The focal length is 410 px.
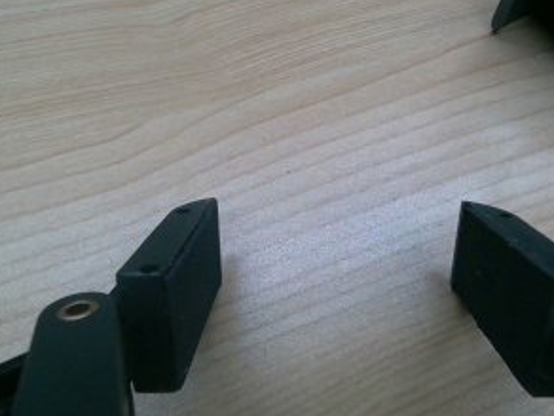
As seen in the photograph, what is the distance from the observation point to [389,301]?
108mm

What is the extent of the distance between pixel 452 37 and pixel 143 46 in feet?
0.387

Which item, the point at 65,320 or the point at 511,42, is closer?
the point at 65,320

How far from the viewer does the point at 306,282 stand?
0.112 meters

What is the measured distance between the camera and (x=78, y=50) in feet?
0.516

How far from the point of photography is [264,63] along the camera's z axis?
15.1 centimetres

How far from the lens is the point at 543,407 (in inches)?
3.65

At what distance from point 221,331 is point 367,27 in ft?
0.410

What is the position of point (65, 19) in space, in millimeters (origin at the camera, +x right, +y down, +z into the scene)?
(-83, -74, 166)

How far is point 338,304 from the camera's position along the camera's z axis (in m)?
0.108

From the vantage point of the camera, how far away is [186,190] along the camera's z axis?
12.7 cm

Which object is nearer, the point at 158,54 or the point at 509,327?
the point at 509,327

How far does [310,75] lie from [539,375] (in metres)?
0.116

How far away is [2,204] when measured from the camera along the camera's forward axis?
12.7 cm

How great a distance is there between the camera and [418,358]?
10.1 centimetres

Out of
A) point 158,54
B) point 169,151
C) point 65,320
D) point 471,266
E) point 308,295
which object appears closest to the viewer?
point 65,320

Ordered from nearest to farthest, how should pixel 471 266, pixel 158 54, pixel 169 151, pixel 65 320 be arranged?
pixel 65 320
pixel 471 266
pixel 169 151
pixel 158 54

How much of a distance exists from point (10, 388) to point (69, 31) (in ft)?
0.471

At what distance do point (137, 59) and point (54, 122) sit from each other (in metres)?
0.037

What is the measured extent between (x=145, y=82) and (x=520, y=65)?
0.448 ft

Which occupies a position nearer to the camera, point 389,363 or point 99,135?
point 389,363

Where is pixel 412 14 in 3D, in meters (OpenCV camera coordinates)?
(0.055, -0.078, 0.162)

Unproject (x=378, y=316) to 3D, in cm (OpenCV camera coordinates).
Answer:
(2.7, 2.8, 10.6)
